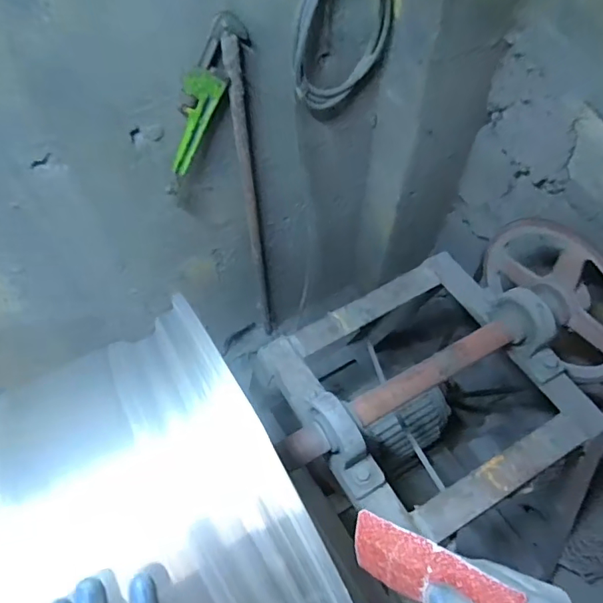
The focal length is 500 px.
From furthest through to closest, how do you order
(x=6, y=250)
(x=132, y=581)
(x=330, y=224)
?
(x=330, y=224)
(x=6, y=250)
(x=132, y=581)

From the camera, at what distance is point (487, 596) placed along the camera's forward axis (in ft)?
0.981

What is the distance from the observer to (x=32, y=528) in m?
0.383

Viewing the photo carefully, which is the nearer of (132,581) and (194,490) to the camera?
(132,581)

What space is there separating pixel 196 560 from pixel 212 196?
26.72 inches

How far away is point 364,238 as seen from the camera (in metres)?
1.221

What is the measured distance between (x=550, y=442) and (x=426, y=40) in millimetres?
610

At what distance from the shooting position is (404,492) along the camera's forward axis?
3.872ft

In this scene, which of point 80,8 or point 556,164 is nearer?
point 80,8

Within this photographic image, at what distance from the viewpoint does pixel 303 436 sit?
617mm

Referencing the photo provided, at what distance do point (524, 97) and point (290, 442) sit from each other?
2.242ft

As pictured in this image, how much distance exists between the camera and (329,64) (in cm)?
82.7

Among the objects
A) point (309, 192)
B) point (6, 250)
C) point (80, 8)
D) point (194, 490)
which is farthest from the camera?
point (309, 192)

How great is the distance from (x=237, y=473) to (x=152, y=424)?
91mm

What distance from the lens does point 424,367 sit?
0.667m

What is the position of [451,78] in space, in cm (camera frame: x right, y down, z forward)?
(24.5, -36.2, 84.2)

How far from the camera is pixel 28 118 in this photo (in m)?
0.658

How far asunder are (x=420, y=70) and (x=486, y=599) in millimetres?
751

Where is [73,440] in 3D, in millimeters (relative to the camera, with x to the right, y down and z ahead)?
(-203, 124, 432)

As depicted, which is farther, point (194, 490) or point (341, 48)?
point (341, 48)

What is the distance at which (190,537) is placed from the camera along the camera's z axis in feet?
1.291

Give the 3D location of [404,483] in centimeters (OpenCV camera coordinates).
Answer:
(25.1, 44.3, 118.1)

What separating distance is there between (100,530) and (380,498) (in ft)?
1.177
